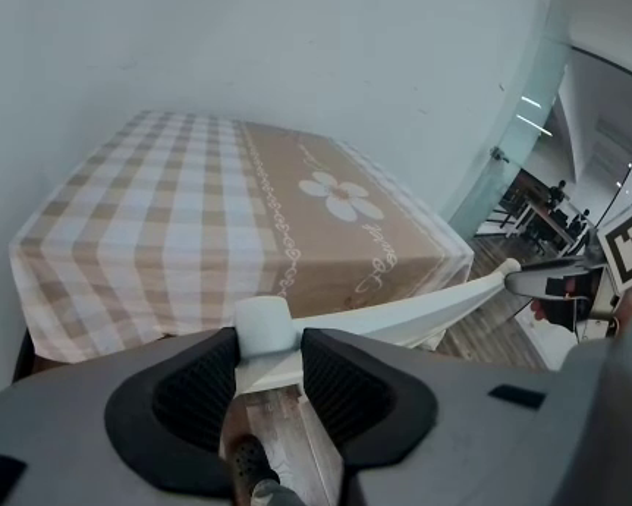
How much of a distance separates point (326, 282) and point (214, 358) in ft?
0.81

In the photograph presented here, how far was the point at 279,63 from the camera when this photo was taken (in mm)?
572

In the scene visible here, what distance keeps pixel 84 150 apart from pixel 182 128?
476 mm

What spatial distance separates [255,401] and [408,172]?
131.7 centimetres

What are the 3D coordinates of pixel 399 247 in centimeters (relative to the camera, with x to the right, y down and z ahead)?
(14.1, -0.8, 37.4)

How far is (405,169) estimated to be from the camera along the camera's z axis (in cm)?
116.7

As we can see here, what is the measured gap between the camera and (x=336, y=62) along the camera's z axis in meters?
0.64

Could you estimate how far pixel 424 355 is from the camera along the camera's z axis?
0.259ft

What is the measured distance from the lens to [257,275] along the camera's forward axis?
0.835 ft

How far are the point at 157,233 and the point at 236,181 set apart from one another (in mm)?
174

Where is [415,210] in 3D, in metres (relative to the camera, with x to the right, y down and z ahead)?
(0.243, -0.097, 0.524)

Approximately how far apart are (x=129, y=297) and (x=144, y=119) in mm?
498

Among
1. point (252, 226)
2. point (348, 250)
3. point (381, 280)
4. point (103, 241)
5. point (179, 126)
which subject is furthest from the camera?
point (179, 126)

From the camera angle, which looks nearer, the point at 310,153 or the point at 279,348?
the point at 279,348

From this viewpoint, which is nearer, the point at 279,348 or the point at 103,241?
the point at 279,348

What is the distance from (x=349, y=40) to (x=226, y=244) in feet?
2.83

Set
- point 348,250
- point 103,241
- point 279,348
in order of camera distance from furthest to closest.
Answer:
point 348,250, point 103,241, point 279,348

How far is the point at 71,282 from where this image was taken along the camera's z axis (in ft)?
0.54

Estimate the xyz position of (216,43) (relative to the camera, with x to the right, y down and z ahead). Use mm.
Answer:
(-276, -636, 447)

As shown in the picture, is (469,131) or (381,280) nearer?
(381,280)

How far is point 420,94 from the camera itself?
0.87m

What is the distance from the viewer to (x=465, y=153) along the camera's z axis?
4.248 ft

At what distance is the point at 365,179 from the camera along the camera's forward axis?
1.818 feet
